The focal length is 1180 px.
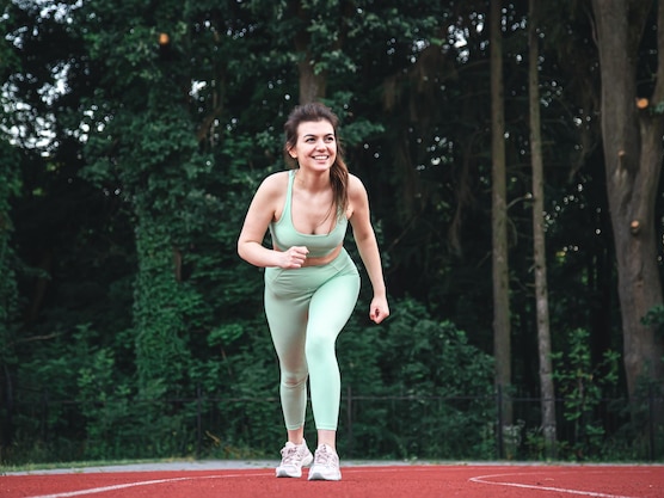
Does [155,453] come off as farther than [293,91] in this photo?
No

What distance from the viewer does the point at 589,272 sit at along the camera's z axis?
3187 centimetres

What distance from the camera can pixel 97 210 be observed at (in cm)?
2956

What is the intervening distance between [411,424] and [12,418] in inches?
281

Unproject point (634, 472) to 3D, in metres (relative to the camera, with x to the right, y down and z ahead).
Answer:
(2.70, 2.00, 10.50)

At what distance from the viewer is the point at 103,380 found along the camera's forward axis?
69.8ft

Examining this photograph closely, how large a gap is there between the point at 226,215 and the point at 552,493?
17.6m

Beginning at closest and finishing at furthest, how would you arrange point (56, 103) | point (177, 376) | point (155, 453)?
point (155, 453)
point (177, 376)
point (56, 103)

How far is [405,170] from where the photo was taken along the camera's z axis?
2573cm

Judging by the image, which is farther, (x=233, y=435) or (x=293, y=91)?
(x=293, y=91)

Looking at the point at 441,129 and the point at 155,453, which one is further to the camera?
the point at 441,129

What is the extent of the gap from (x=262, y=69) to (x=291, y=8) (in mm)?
1442

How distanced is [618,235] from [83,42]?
13.7 meters

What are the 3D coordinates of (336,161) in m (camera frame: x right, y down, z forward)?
(0.02, -0.52, 6.96)

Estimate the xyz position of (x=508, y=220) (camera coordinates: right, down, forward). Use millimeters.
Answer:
(3859, -628, 25754)

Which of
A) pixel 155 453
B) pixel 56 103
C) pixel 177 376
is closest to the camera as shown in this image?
pixel 155 453

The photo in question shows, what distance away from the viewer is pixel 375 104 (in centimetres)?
2634

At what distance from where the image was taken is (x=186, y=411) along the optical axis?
21.5m

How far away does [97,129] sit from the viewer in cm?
2481

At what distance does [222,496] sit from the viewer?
5892 mm

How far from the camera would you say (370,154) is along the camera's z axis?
90.8 feet

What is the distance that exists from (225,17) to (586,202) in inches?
428

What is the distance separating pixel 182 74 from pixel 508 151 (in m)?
7.50
